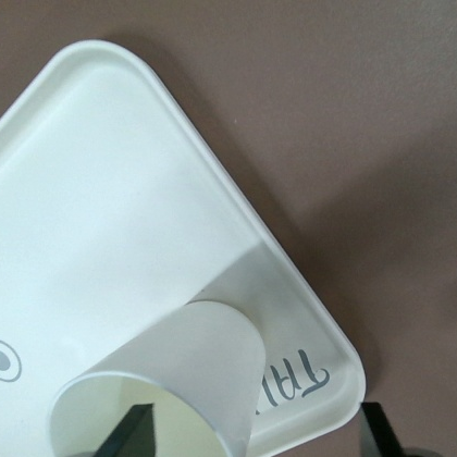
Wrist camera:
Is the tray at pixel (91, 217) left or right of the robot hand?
Left
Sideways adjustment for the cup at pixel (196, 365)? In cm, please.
Left: 2.1 centimetres
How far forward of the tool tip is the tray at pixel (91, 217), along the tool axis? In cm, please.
5.8 centimetres
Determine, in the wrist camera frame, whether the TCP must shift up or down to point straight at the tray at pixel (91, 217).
Up
